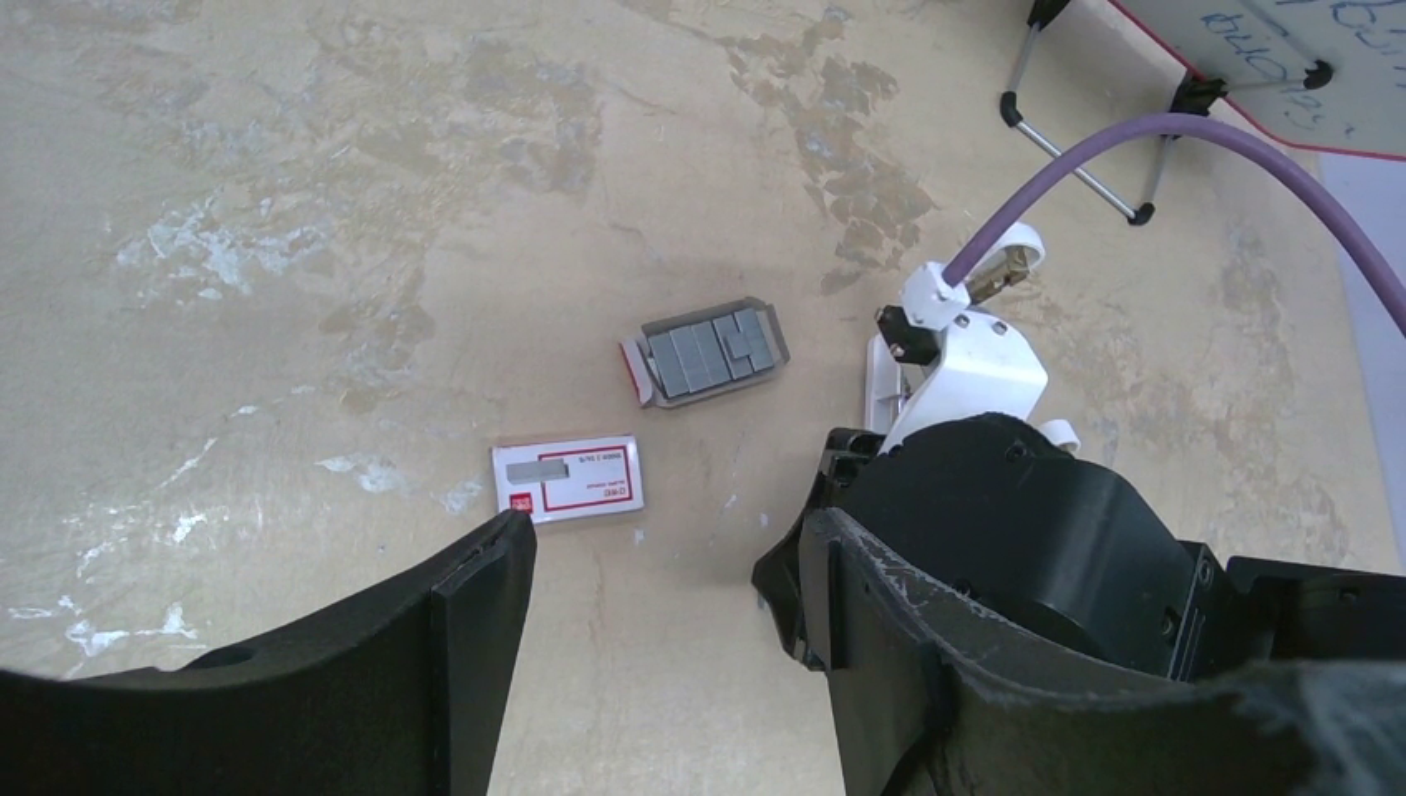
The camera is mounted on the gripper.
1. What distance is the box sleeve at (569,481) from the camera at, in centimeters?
The box sleeve at (569,481) sits about 33.4 cm away.
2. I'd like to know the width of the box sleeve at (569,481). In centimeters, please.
Somewhere near 3.6 cm.
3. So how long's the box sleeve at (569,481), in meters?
Probably 0.068 m.
